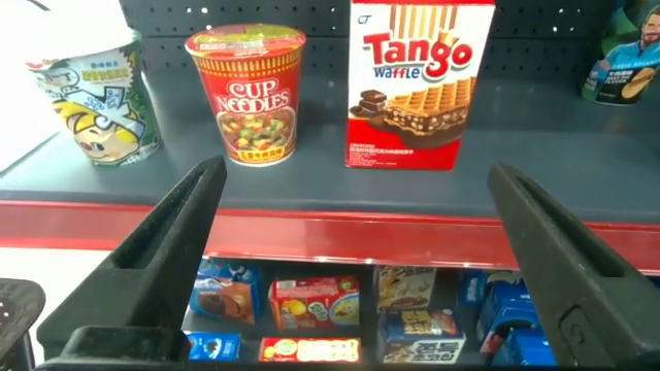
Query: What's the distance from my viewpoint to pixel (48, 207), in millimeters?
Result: Roughly 265 mm.
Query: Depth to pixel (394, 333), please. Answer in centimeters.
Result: Roughly 45.4 cm.
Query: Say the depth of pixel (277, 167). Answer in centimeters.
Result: Roughly 30.4 cm.
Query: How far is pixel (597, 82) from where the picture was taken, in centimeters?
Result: Roughly 41.8 cm.
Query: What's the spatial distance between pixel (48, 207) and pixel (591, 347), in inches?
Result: Roughly 13.5 in.
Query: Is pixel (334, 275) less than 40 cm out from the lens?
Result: No.
